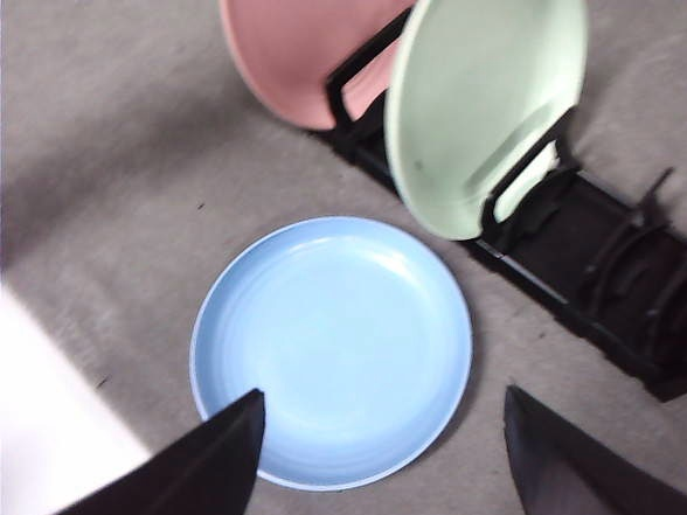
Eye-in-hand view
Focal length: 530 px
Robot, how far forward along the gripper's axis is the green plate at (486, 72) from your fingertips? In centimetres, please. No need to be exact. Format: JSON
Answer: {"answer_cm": 30}
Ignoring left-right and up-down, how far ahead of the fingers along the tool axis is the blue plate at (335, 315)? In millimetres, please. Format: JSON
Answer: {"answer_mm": 263}
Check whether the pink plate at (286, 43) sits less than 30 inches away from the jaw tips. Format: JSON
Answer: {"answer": true}
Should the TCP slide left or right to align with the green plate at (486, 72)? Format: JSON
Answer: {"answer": "right"}
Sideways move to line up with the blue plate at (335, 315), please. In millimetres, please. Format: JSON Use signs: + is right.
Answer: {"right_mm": -37}
